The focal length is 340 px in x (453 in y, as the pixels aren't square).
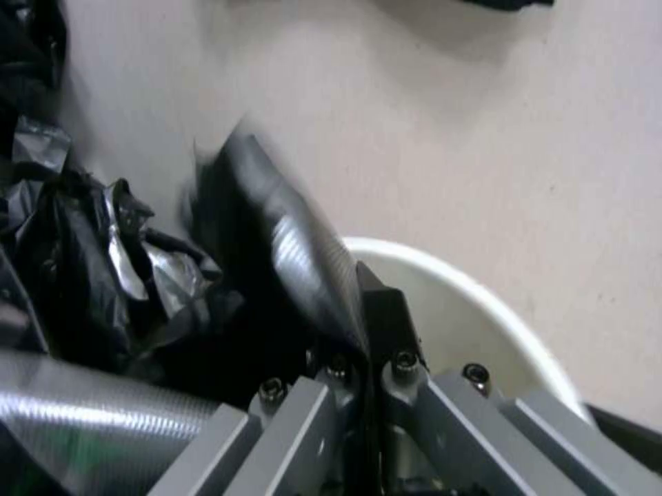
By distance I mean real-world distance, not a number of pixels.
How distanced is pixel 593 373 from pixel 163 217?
658 mm

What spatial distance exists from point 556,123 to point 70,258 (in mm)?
548

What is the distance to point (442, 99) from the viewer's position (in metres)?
0.332

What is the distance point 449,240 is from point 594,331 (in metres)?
0.187

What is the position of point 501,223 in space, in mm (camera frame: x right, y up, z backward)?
(187, 23, -372)

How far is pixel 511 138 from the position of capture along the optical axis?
329mm

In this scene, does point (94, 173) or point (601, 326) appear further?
point (94, 173)

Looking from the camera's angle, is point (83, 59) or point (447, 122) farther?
point (83, 59)

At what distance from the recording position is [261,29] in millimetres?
359

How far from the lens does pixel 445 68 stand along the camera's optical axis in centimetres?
31.8

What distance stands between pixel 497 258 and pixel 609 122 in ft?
0.476

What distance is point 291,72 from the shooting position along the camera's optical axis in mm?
371

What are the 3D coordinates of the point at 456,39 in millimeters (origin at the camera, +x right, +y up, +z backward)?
(113, 145, -304)

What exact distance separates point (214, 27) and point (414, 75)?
0.227m

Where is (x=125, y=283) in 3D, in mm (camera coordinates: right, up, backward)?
(-266, -31, -426)

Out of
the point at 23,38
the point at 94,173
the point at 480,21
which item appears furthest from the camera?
the point at 94,173

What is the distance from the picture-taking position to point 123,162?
54.1 centimetres

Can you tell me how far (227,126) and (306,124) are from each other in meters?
0.114

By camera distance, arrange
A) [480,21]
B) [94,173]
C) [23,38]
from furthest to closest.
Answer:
[94,173] → [23,38] → [480,21]

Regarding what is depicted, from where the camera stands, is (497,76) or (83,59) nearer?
(497,76)

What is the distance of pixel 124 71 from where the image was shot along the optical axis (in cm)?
44.9

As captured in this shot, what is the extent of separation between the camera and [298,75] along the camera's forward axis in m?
0.370

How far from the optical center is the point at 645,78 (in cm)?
27.3
